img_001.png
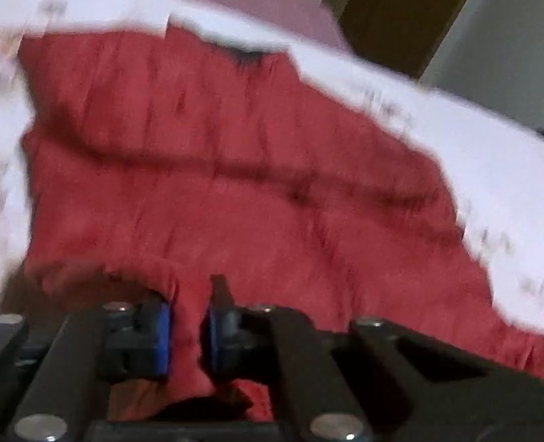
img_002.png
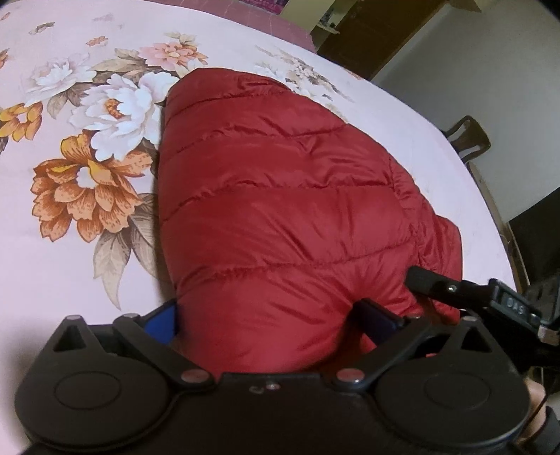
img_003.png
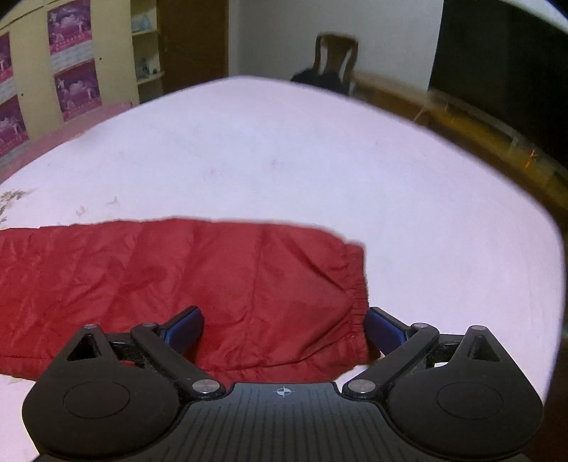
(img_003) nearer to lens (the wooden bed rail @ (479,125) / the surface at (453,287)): the surface at (453,287)
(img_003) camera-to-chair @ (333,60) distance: 63.4 inches
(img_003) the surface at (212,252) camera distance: 7.2 inches
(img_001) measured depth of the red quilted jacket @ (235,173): 15.7 inches
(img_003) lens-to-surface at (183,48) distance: 80.2 inches
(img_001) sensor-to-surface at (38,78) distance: 14.6 inches
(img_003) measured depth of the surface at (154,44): 71.1 inches
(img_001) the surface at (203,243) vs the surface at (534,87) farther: the surface at (534,87)
